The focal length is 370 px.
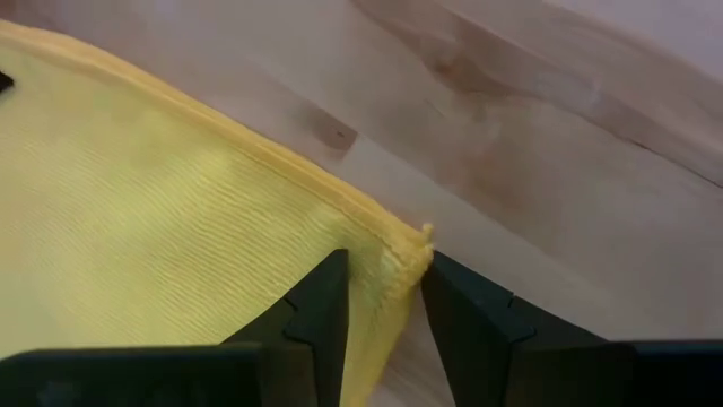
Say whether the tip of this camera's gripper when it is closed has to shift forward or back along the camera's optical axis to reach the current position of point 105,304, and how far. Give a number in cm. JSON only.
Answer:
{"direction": "forward", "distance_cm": 2.1}

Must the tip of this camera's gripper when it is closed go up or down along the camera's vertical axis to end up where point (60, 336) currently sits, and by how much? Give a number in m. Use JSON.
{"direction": "down", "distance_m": 0.031}

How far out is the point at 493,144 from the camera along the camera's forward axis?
0.097 m

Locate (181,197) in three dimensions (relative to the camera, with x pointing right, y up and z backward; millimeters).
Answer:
(-57, 2, -118)

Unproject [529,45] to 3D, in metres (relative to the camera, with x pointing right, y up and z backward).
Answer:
(0.043, 0.040, -0.094)

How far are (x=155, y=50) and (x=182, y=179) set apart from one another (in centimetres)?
4.7

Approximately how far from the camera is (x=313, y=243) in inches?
4.21

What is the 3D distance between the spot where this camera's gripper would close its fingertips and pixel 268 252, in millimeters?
38

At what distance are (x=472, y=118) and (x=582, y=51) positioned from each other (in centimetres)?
3.0

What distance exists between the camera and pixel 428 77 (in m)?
0.101

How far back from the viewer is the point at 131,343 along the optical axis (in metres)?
0.127

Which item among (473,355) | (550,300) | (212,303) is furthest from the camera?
(212,303)

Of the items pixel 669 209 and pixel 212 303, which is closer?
pixel 669 209

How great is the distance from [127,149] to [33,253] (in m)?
0.060

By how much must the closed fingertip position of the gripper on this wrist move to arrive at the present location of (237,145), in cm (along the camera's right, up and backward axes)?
(-4.8, 3.6, -0.3)

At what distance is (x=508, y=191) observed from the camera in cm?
9.7

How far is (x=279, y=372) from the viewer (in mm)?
37

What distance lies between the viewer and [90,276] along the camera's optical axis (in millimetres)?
131

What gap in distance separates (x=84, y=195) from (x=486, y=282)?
0.136 metres

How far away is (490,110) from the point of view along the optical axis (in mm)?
97

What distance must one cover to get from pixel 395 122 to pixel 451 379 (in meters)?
0.067

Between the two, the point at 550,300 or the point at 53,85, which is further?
the point at 53,85

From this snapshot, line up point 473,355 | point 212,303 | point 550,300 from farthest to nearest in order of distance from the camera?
point 212,303
point 550,300
point 473,355

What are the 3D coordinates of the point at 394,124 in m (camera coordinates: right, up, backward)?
(0.010, 0.022, -0.104)

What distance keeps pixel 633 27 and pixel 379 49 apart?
0.205 ft

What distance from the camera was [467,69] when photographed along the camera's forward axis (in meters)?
0.098
